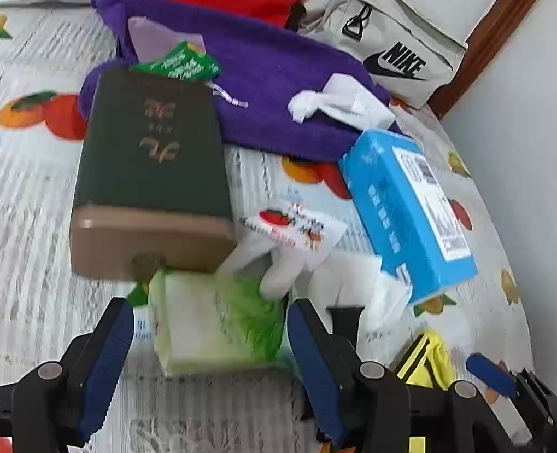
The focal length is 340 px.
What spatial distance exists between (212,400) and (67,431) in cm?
12.4

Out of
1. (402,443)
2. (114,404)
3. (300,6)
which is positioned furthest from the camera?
(300,6)

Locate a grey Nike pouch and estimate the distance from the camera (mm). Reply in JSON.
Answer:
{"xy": [385, 47], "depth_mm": 460}

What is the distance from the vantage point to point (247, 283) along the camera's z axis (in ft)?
0.61

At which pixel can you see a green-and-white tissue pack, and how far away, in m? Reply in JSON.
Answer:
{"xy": [216, 326], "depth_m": 0.162}

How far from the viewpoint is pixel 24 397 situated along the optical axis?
52 millimetres

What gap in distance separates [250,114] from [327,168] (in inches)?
4.14

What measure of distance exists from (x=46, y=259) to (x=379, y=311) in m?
0.21

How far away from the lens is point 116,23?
247 mm

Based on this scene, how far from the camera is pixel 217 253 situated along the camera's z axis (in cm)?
16.6

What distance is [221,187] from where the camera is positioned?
16.7 cm

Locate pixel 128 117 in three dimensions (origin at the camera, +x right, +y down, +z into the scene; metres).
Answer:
(-0.079, -0.059, 0.160)

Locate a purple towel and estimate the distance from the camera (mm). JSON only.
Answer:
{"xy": [270, 86], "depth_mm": 353}

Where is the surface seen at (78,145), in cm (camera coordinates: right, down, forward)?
(-14.0, -5.9, 20.3)

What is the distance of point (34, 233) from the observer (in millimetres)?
159

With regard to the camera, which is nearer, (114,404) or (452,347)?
(114,404)

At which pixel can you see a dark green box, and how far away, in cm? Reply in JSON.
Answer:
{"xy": [150, 168], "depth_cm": 15.1}

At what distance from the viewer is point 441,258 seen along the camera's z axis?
0.822 ft

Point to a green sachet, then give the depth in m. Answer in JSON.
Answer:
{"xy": [177, 61], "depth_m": 0.279}

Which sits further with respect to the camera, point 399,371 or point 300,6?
point 300,6

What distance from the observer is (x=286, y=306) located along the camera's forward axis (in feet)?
0.62

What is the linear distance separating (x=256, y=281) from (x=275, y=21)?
396mm
